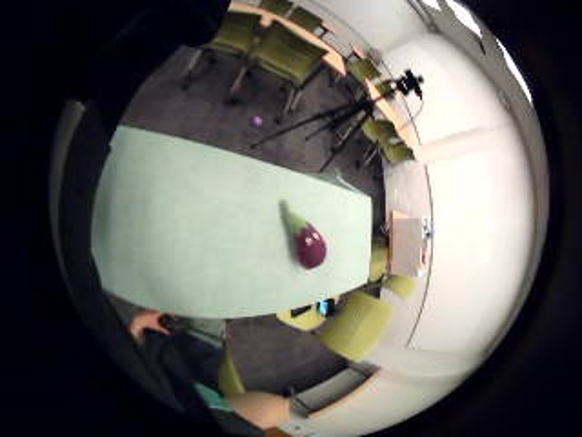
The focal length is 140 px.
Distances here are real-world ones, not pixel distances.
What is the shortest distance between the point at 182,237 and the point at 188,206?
73 mm

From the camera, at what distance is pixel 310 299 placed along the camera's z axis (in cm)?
43.5

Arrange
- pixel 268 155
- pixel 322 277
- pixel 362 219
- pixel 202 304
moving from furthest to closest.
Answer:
pixel 268 155, pixel 362 219, pixel 322 277, pixel 202 304

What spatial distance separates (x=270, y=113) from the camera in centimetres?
118.8

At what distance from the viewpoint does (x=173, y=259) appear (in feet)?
0.77

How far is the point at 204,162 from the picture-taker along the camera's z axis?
0.29 m

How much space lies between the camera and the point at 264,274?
0.35 m

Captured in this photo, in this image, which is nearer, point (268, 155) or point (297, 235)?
point (297, 235)

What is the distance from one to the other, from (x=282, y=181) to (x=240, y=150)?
0.84 m

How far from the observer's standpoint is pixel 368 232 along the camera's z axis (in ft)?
2.19

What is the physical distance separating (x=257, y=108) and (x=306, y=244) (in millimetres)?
1394

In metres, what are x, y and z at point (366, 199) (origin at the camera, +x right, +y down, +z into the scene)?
(0.377, -0.058, 0.678)

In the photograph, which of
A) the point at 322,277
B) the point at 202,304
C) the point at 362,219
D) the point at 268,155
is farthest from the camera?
the point at 268,155

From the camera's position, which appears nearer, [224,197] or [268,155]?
[224,197]

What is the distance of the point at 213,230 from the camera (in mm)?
296

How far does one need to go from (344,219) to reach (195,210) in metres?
0.52

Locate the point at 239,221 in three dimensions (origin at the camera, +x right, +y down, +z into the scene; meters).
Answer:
(-0.142, 0.027, 0.332)

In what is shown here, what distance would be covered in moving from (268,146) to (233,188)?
3.184 feet

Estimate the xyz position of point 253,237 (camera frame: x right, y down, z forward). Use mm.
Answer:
(-109, 72, 348)

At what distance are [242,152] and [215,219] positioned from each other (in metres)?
0.91

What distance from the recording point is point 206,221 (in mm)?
288

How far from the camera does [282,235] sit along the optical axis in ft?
1.29

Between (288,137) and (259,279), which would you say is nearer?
(259,279)
